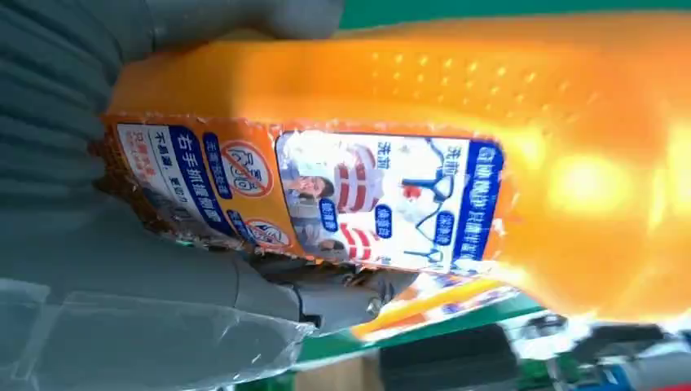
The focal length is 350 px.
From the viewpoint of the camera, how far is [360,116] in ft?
0.274

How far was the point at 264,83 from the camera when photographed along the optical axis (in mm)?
89

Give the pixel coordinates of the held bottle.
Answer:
(457, 147)

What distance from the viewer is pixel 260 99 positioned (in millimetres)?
89

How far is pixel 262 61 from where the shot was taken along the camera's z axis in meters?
0.090

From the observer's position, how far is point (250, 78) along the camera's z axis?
0.090m

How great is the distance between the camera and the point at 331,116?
8.5 cm

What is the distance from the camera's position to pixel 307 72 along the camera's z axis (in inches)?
3.45
